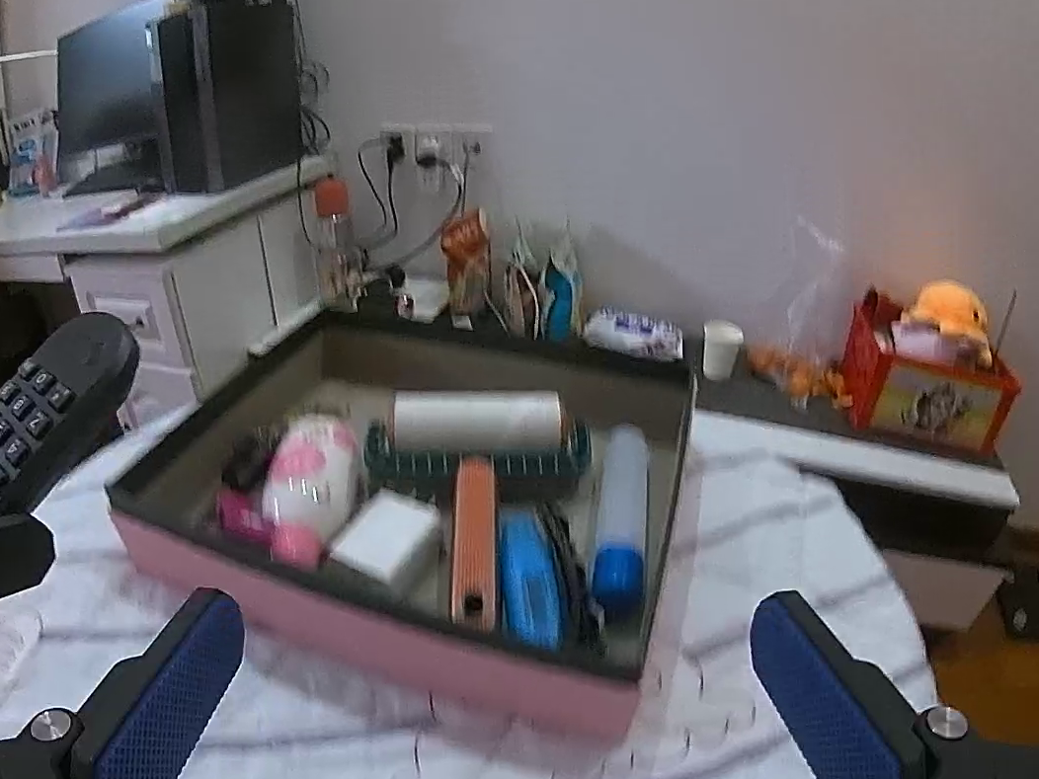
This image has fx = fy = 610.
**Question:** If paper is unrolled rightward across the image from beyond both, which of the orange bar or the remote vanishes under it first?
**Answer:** the remote

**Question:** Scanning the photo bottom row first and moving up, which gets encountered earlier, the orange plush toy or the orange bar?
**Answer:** the orange bar

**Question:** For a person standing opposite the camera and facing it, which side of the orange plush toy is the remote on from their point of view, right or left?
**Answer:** right

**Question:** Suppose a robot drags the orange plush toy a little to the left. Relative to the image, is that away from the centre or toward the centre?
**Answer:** toward the centre

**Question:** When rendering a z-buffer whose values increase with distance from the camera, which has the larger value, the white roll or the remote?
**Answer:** the white roll

